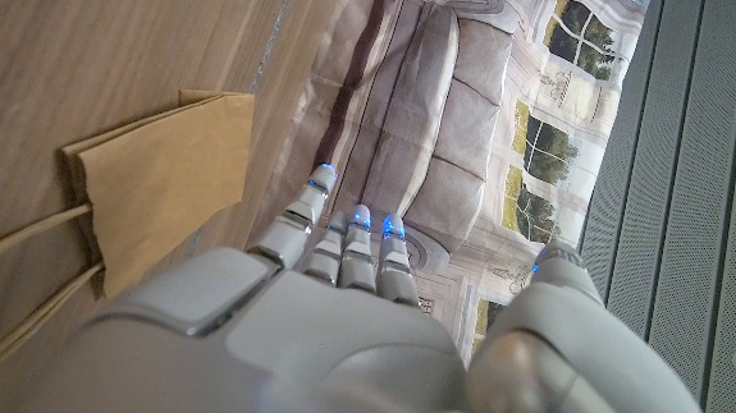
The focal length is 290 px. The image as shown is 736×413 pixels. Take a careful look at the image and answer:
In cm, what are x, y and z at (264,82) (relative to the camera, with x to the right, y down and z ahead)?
(-13.5, -15.1, 39.9)

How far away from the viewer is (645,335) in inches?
43.38

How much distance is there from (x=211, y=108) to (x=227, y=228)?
0.820 ft

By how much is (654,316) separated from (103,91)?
1.703m

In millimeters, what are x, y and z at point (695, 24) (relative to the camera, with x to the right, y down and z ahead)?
(1660, -849, 1375)

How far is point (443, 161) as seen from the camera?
0.622m

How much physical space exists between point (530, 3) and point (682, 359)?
4.244ft

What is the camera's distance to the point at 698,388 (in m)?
0.903

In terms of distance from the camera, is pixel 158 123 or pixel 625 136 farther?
pixel 625 136

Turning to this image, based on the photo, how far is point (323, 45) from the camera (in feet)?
2.188

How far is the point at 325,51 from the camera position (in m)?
0.669

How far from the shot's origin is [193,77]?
245 millimetres

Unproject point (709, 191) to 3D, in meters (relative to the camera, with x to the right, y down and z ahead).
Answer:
(1.395, -0.058, 1.071)

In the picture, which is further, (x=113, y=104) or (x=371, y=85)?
(x=371, y=85)

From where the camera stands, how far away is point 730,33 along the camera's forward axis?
48.11 inches

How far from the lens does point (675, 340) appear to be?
100.7 cm

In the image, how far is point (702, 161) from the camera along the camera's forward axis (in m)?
1.135

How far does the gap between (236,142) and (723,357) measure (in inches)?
61.44

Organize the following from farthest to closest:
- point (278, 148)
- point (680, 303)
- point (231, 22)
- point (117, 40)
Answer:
1. point (680, 303)
2. point (278, 148)
3. point (231, 22)
4. point (117, 40)

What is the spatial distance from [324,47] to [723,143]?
5.318 feet

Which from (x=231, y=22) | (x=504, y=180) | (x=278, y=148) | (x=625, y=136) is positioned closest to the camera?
(x=231, y=22)

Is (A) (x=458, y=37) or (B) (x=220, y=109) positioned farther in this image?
(A) (x=458, y=37)

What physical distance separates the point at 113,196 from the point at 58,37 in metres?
0.076
